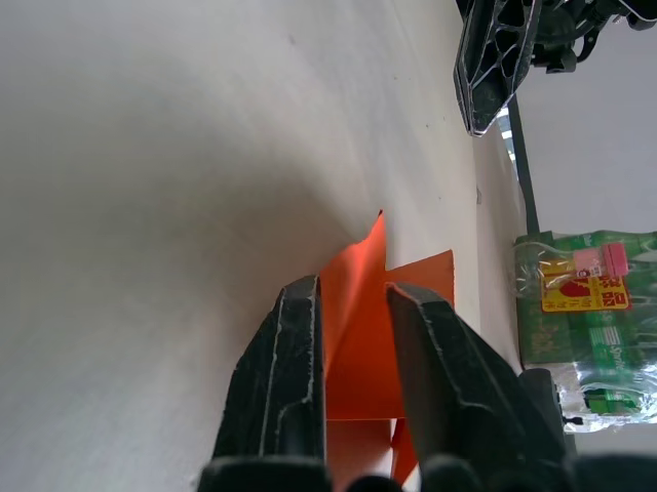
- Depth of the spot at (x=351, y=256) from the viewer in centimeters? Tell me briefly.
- Close to 15.8 cm.
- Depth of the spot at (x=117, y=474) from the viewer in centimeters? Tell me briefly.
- Close to 8.0 cm.
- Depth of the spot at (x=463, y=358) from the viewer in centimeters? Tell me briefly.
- Close to 6.7 cm.
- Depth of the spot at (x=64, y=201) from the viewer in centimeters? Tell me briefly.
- Close to 8.3 cm.
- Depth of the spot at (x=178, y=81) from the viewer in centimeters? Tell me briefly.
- Close to 11.5 cm.
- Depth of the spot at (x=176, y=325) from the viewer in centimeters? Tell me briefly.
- Close to 9.8 cm.
